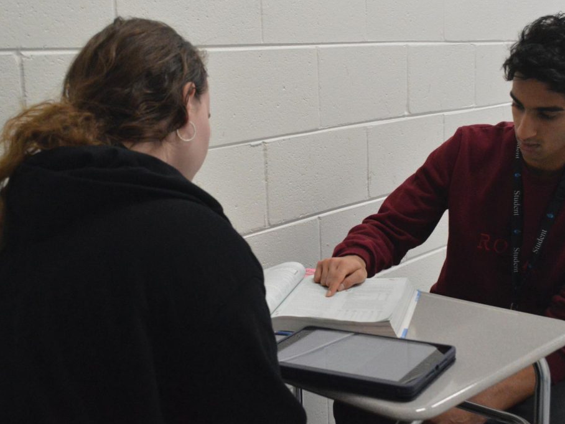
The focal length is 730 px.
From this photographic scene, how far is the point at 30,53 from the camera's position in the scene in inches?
53.3

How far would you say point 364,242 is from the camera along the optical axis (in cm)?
168

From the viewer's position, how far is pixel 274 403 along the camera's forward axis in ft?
2.98

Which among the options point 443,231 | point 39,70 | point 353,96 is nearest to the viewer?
point 39,70

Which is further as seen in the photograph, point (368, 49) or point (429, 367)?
point (368, 49)

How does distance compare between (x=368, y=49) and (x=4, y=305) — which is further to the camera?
(x=368, y=49)

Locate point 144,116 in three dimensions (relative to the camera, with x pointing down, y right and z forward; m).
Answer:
(-0.13, -0.19, 1.02)

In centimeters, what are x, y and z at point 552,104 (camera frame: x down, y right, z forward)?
(-24, 60, 159)

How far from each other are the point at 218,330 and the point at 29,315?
0.74 ft

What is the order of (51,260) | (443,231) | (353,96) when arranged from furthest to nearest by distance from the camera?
(443,231), (353,96), (51,260)

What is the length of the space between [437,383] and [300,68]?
100 centimetres

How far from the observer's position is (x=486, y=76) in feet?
8.20

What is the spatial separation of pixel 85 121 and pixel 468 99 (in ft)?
5.64

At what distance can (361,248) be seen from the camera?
1678 millimetres

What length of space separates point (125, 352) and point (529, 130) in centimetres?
111

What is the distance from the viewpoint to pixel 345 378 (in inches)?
41.7

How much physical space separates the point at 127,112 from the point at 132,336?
0.32 meters

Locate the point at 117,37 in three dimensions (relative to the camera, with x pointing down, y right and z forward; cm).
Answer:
(-25, -24, 105)

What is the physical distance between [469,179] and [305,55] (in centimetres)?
52

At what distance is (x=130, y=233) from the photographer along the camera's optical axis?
2.84ft

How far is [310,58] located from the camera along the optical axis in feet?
6.13

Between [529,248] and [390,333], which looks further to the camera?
[529,248]

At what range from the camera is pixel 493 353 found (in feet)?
3.97
